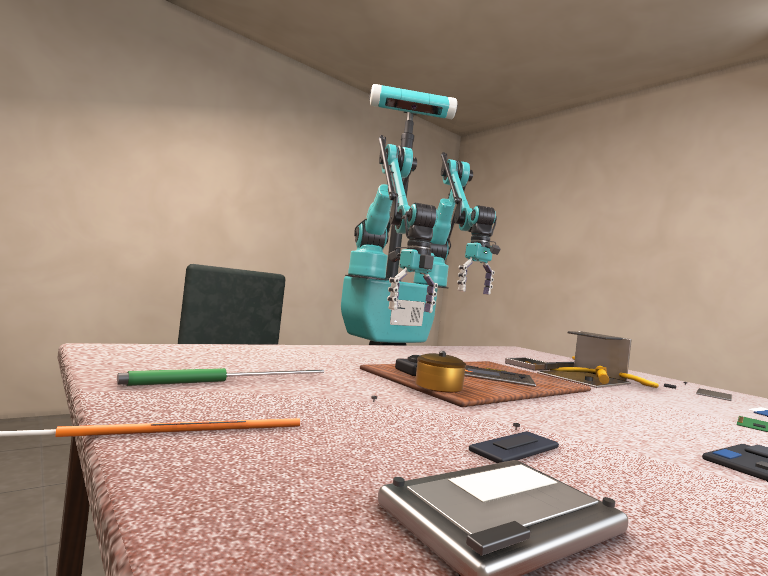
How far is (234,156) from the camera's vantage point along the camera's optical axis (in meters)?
3.098

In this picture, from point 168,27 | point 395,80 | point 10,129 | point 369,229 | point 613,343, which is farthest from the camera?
point 395,80

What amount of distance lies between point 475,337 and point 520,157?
169.5 centimetres

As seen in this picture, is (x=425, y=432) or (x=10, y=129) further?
(x=10, y=129)

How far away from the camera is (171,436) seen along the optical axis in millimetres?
569

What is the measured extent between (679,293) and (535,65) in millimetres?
1815

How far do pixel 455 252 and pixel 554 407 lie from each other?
3.532 m

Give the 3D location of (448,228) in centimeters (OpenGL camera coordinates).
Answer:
(27.6, 25.4, -187.1)

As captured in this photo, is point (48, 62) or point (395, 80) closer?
point (48, 62)

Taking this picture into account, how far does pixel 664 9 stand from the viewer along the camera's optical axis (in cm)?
232.6

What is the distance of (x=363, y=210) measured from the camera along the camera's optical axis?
3.826 metres

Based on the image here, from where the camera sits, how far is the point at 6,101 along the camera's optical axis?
7.642 feet

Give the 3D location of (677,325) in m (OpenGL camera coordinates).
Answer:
(1.928, -0.246, -2.877)

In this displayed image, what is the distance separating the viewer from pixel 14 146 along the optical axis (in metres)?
2.363

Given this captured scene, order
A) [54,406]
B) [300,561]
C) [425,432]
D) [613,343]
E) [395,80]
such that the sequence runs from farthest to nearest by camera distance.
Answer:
[395,80]
[54,406]
[613,343]
[425,432]
[300,561]

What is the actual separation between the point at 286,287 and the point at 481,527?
10.384 ft

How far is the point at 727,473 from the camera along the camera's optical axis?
674mm

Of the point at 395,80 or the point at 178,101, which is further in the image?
the point at 395,80

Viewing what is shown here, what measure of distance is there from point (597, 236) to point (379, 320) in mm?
2359

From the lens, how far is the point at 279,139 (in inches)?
129.79

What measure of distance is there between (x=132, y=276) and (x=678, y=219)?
357.6 centimetres

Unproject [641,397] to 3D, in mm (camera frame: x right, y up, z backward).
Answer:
(721, -307, -1226)

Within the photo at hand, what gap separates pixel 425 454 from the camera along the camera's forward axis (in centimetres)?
60.9
